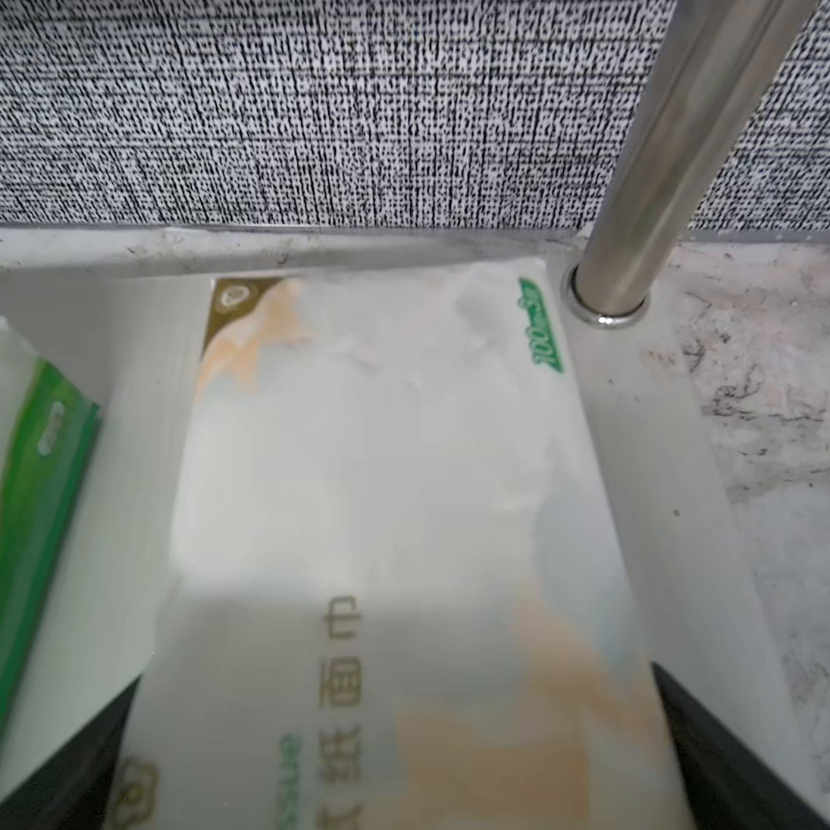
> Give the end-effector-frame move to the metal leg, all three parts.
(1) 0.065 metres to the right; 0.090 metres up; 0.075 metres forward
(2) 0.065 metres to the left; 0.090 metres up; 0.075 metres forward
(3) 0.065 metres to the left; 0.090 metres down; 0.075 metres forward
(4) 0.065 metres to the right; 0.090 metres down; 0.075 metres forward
1
